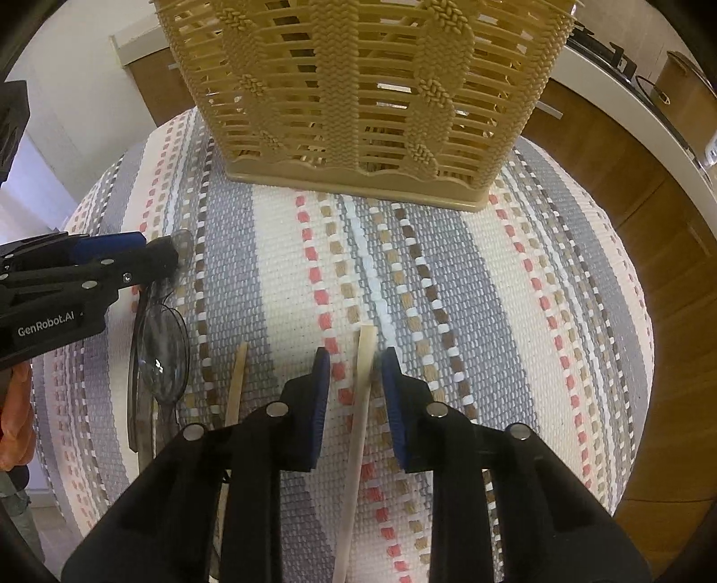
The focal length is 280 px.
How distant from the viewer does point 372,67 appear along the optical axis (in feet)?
0.278

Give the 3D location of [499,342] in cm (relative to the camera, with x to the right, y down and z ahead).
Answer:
(7.5, 2.7, 13.1)

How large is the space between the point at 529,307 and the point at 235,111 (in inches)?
7.80

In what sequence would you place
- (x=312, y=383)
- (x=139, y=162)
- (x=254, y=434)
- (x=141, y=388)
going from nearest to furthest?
1. (x=254, y=434)
2. (x=312, y=383)
3. (x=141, y=388)
4. (x=139, y=162)

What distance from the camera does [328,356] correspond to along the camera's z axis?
0.412 feet

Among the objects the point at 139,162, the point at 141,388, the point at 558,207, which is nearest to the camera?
the point at 141,388

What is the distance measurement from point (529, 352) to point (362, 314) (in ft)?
0.314

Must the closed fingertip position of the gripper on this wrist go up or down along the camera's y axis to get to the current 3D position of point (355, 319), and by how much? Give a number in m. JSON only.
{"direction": "up", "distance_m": 0.023}

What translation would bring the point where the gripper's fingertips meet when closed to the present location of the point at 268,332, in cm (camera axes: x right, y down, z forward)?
(-4.6, -1.6, 0.5)

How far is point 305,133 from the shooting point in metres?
0.126

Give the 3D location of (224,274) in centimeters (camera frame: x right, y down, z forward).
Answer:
(-7.6, -1.0, 14.5)

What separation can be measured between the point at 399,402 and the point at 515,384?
0.267 feet

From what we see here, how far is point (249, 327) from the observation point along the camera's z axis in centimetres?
13.5

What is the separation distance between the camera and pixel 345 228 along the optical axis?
0.155m

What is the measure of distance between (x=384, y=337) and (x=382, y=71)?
0.398 feet

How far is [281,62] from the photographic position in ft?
0.279

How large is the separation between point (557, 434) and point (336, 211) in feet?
0.613

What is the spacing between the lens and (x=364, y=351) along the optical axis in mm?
130

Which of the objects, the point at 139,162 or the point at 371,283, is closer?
the point at 371,283

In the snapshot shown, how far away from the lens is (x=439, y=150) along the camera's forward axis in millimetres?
123

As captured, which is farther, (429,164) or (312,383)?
(429,164)

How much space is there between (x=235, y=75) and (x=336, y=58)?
2.03 inches

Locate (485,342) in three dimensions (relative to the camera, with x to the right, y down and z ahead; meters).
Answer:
(0.067, 0.026, 0.131)

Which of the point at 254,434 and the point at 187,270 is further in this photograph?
the point at 187,270

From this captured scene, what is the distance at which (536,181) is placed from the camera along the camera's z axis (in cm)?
17.3

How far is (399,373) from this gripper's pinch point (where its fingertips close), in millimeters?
34

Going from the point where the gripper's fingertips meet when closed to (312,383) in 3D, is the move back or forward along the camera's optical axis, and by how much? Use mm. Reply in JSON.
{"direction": "back", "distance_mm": 36}
